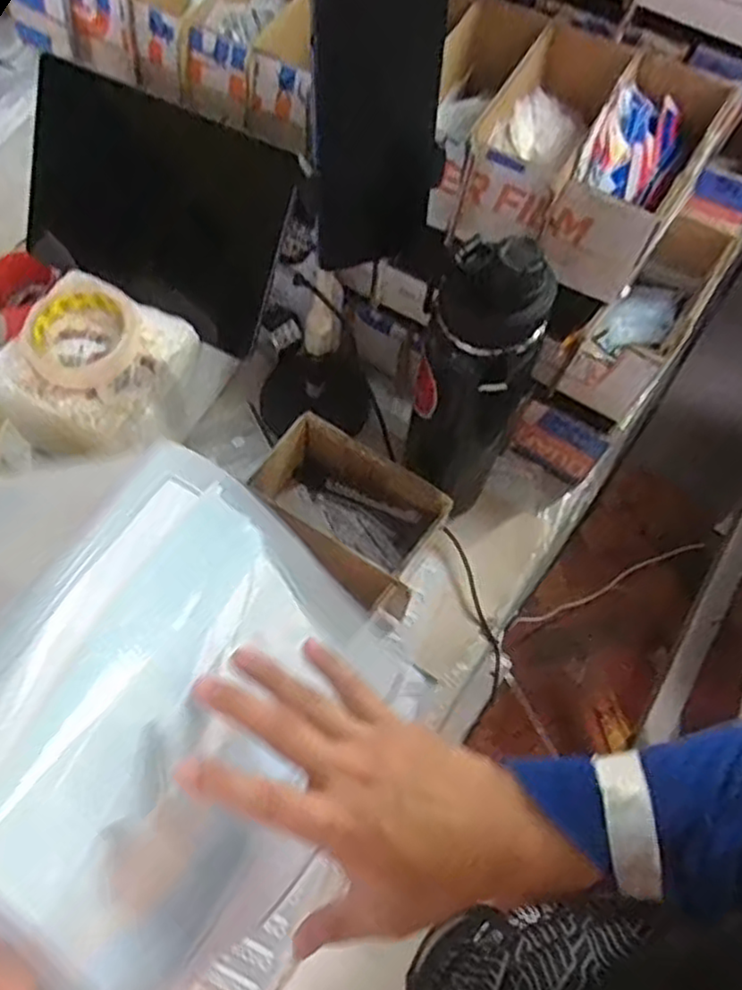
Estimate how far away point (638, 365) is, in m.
0.545
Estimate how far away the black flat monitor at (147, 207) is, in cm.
61.2
